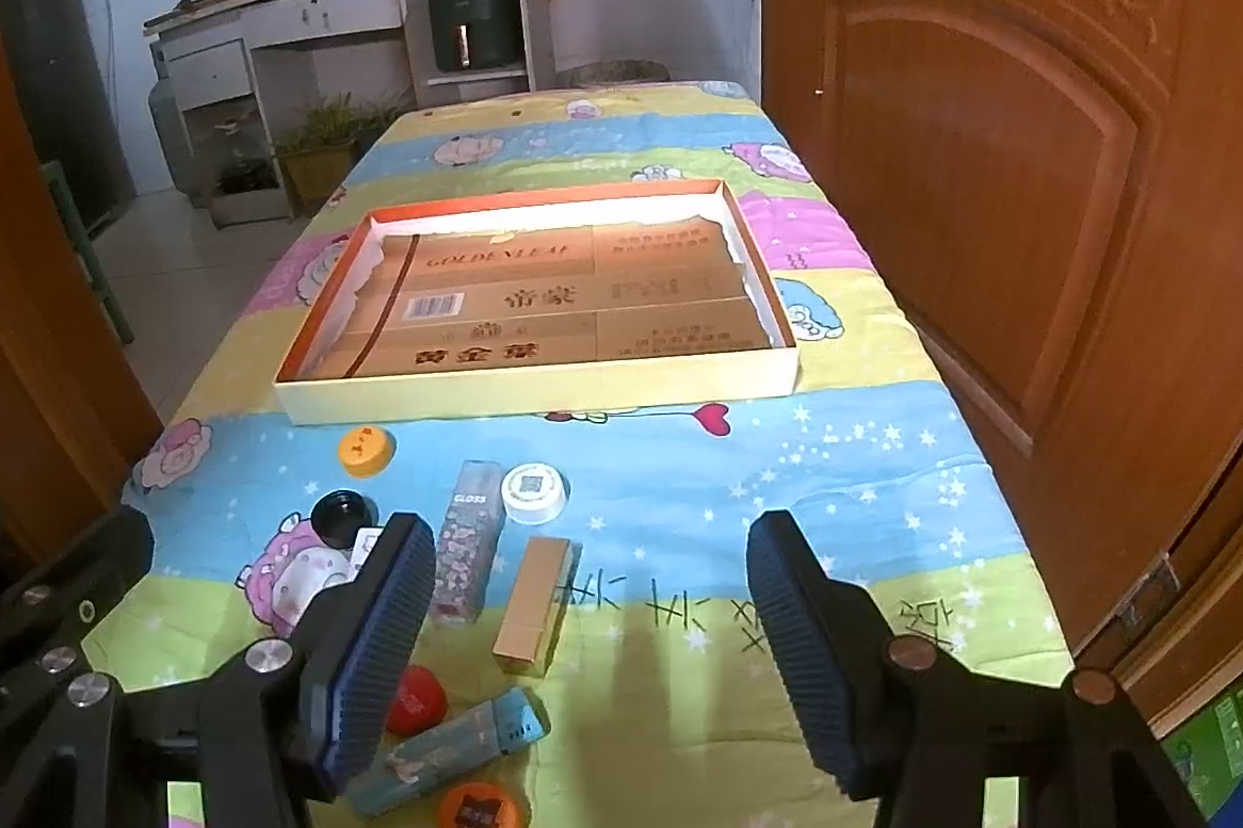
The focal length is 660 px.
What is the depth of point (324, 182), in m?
1.818
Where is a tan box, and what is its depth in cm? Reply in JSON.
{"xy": [537, 604], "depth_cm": 25.1}
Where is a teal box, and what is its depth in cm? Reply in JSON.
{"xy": [448, 750], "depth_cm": 20.6}
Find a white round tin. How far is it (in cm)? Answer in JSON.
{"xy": [533, 493], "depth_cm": 30.3}
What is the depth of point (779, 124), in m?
0.945
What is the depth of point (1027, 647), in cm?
21.9
